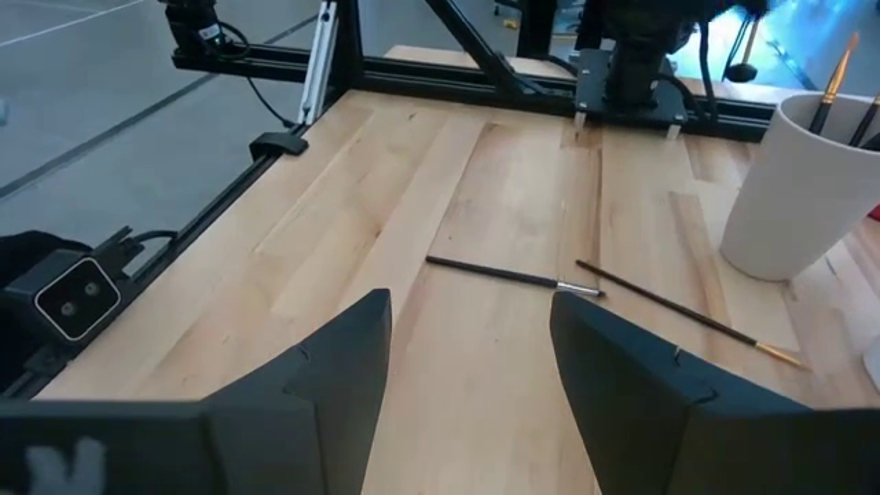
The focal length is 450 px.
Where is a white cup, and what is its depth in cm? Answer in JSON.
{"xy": [807, 197], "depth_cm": 29.1}
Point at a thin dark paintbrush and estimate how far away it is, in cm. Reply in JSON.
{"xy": [685, 311], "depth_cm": 32.3}
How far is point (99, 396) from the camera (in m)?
0.272
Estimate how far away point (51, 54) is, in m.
2.827
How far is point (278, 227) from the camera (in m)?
0.391
